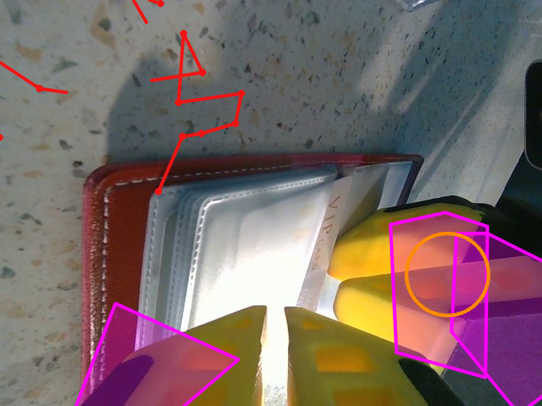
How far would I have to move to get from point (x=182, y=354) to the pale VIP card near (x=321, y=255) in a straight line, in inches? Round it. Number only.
3
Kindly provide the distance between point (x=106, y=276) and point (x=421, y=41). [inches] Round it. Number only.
6
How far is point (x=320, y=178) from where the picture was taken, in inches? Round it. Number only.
4
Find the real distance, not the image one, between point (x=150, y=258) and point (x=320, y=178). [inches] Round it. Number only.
2
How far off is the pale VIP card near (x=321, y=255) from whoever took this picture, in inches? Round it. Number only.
5
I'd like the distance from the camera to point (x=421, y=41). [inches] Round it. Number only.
5
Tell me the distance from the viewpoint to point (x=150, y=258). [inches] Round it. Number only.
3
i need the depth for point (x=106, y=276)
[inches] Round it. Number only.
3
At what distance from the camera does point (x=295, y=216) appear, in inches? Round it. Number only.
4
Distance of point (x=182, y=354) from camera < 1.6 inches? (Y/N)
N.
